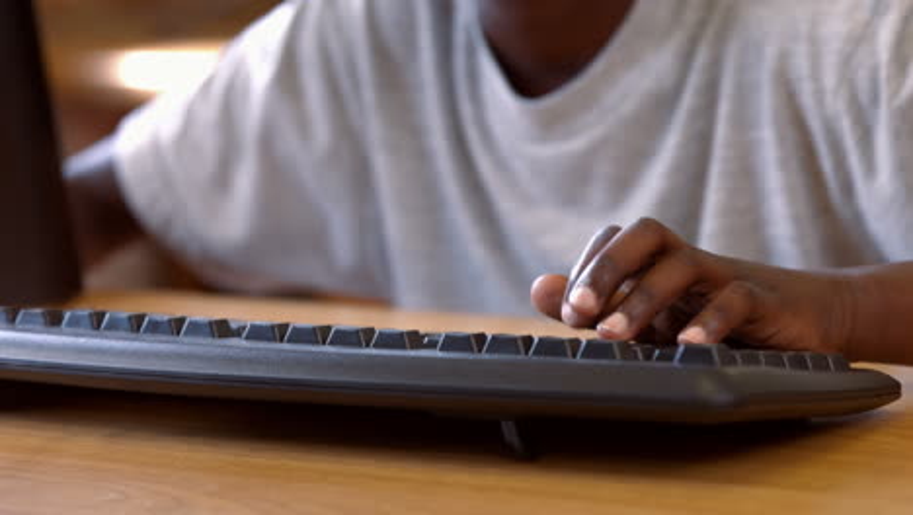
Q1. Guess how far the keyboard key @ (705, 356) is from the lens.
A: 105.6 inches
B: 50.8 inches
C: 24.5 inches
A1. C

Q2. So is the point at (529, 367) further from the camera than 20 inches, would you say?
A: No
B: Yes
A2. B

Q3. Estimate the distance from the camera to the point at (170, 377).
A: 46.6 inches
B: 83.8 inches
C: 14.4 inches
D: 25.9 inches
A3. D

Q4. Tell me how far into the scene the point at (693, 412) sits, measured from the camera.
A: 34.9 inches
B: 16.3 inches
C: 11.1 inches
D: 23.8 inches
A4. D

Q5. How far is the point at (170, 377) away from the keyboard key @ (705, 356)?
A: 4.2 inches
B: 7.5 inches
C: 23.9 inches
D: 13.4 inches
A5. B

